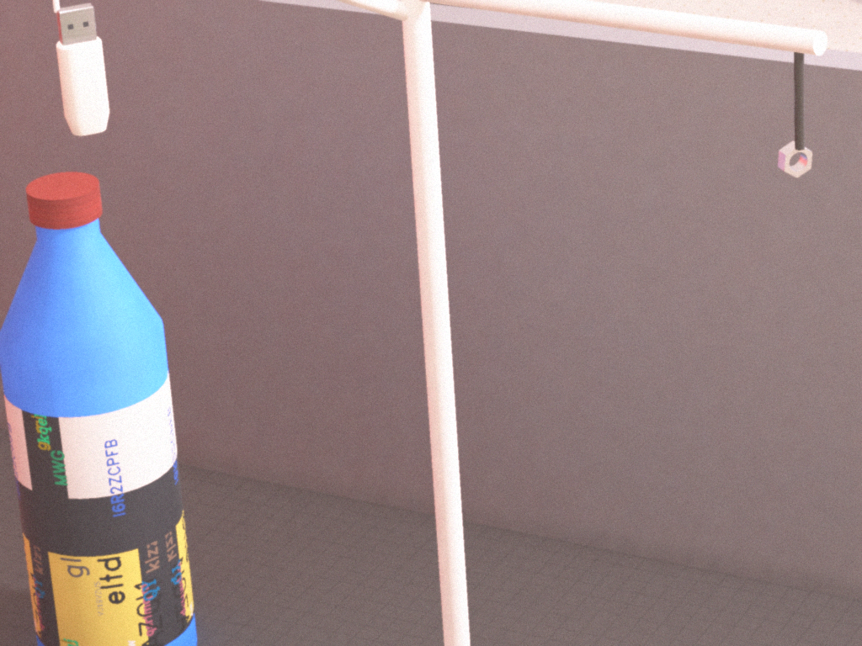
Can you tell how much farther the camera is from the bottle located at (93, 436) than from the nut located at (800, 166)? Use a full sentence.
The depth of the bottle located at (93, 436) exceeds that of the nut located at (800, 166) by 1 ft.

Say the depth of the plug located at (82, 71). Use a full sentence.
From where the picture was taken, the plug located at (82, 71) is about 3 ft away.

If I'm looking through this camera, how far away is pixel (37, 379)? Use a full sentence.
Along the camera's viewing axis, pixel (37, 379) is 4 ft out.

